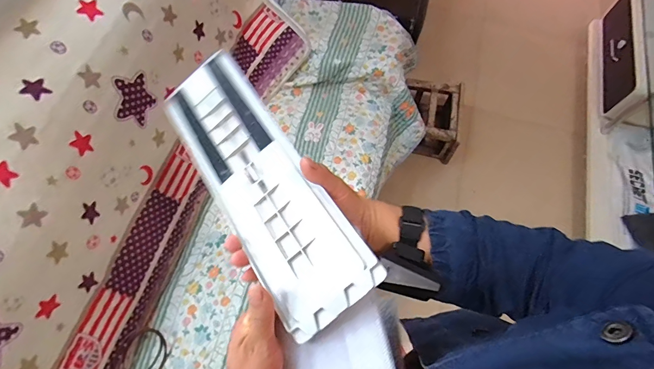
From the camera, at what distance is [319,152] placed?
1186mm

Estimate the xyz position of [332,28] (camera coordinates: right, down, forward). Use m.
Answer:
(0.017, -0.506, 1.185)

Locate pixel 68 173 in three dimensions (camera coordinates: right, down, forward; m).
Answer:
(-0.527, -0.022, 0.746)

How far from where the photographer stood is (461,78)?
1869 millimetres

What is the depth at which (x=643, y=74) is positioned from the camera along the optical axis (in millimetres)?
1302

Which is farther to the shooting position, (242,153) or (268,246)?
(242,153)

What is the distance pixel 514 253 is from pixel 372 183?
80.0 centimetres

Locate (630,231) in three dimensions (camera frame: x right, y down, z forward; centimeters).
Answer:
(112.5, 17.4, 135.4)

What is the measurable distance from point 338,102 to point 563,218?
1133mm

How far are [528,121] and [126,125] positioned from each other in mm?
1636

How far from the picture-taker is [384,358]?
1.070ft

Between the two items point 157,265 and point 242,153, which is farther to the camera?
point 157,265

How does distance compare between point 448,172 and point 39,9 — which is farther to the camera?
point 448,172

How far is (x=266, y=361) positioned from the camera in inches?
12.32

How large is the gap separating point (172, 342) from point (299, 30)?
3.163 feet

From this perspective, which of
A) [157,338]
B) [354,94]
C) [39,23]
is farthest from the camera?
[354,94]

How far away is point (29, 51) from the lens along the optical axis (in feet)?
2.346

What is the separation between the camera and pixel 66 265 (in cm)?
76.5

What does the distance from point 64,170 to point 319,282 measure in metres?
0.672

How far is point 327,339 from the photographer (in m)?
0.337

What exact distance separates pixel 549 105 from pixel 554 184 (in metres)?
0.365

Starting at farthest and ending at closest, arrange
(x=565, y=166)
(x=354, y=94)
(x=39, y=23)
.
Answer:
(x=565, y=166), (x=354, y=94), (x=39, y=23)

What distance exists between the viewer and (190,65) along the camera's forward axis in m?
1.006
